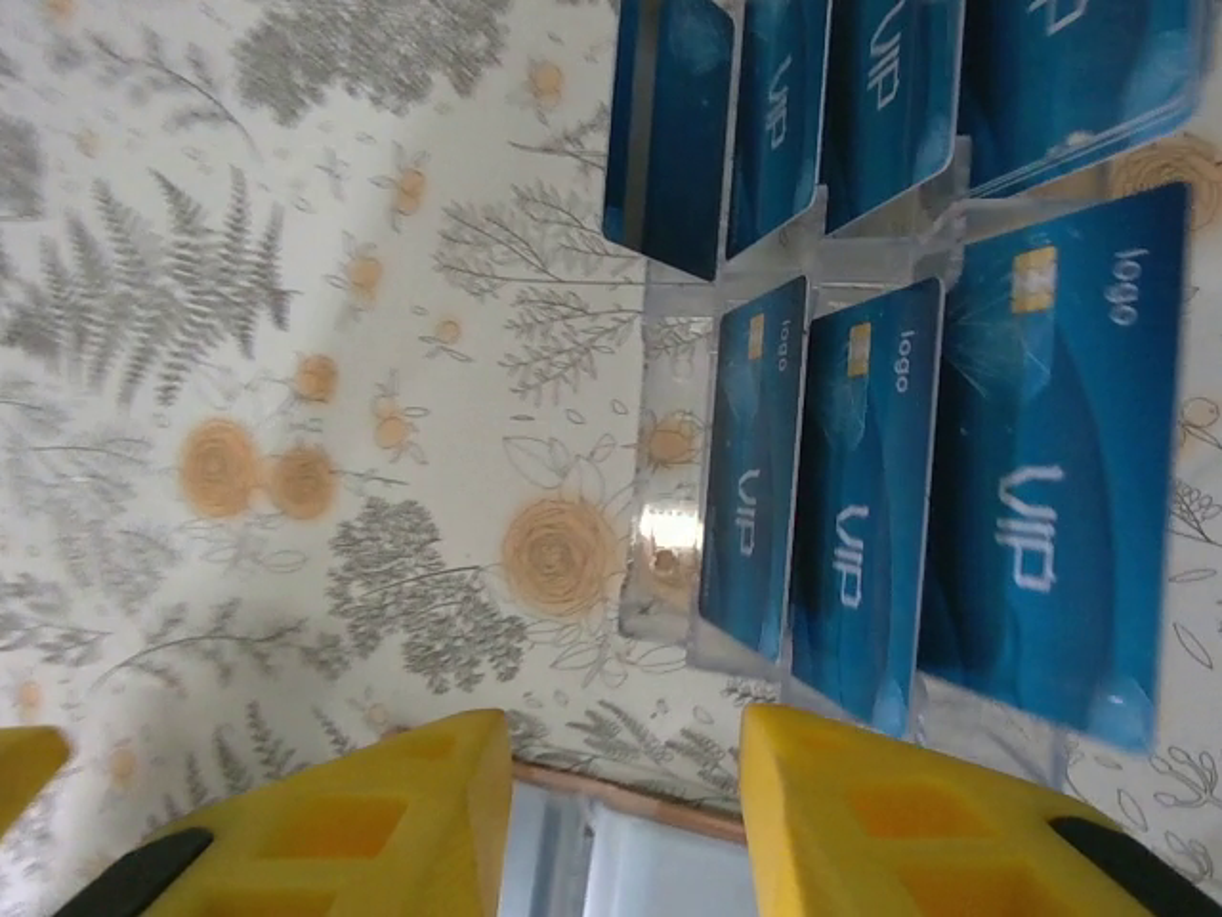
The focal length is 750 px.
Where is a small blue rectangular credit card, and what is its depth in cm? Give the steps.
Pixel: (1041, 619)
Edges: (1036, 713), (1067, 217)
Size in pixels = sqrt((1067 - 1036)^2 + (713 - 217)^2) = 497 px
Real size ≈ 8.4 cm
Depth = focal length * real size / size in pixels = 750 * 8.4 / 497 = 12.7 cm
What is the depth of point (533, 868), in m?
0.250
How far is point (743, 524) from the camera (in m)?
0.184
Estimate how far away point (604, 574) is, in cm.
24.7
